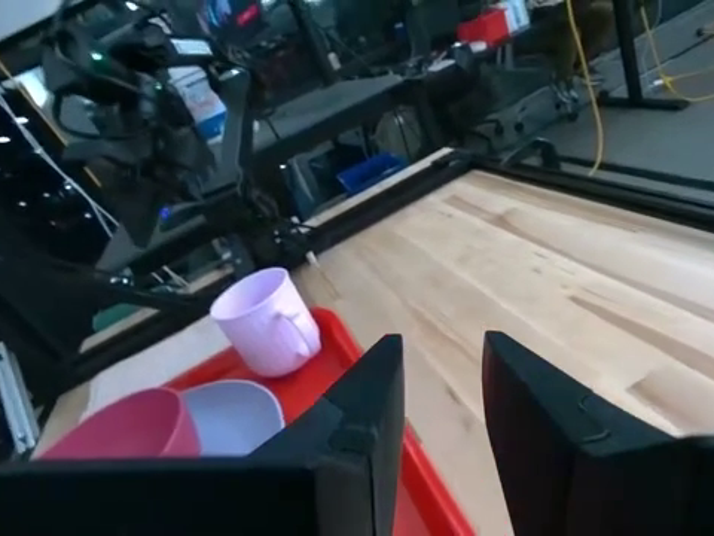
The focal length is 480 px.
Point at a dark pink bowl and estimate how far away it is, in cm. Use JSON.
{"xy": [142, 426], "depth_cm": 40.7}
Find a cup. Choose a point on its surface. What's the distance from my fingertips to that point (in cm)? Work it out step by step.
Where the fingertips would meet: at (441, 352), depth ~ 10.9 cm
Cup: at (261, 314), depth ~ 45.5 cm
Ahead = object depth - fingertip depth = 45.5 - 10.9 = 34.6 cm
Right of the fingertips ~ -13.7 cm
Down from the fingertips ~ 2.3 cm
Distance = sqrt(ahead**2 + right**2 + down**2) = sqrt(34.6**2 + (-13.7)**2 + 2.3**2) = 37.3 cm
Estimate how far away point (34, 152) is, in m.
3.189
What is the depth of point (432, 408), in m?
0.388
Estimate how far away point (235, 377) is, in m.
0.537
